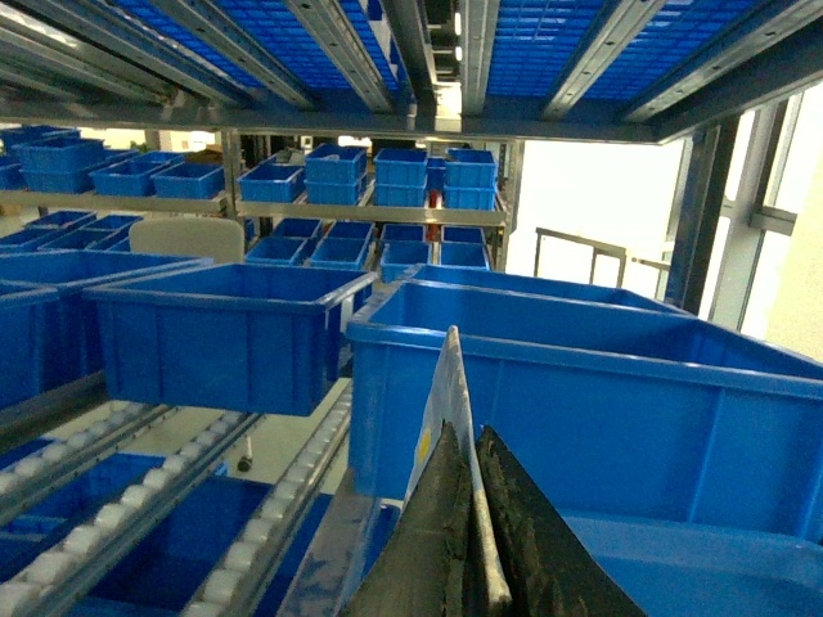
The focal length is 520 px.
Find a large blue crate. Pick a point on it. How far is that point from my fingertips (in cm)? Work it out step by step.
Where the fingertips would meet: pixel (470, 434), depth ≈ 10.1 cm
Large blue crate: pixel (278, 366), depth ≈ 72.9 cm
Forward = object depth - fingertip depth = 72.9 - 10.1 = 62.8 cm
Right of the fingertips ≈ -21.6 cm
Down from the fingertips ≈ 4.8 cm
Distance = √(forward² + right² + down²) = √(62.8² + (-21.6)² + 4.8²) = 66.6 cm
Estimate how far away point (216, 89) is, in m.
0.871
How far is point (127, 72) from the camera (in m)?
0.848
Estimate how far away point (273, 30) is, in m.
0.643
